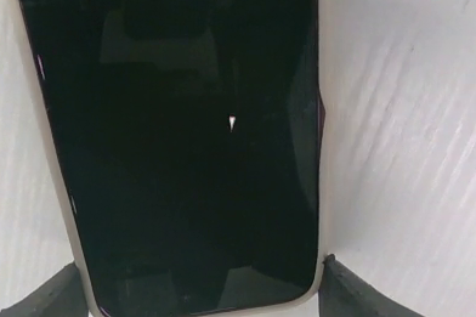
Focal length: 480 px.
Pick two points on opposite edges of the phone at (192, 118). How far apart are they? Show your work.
True size ~ 7.0 cm
Edge pixels: (42, 124), (322, 114)
Size in the image = sqrt((322 - 42)**2 + (124 - 114)**2) = 280 px
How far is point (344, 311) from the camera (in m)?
0.100
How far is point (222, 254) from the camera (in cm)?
13.2
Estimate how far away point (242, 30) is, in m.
0.109
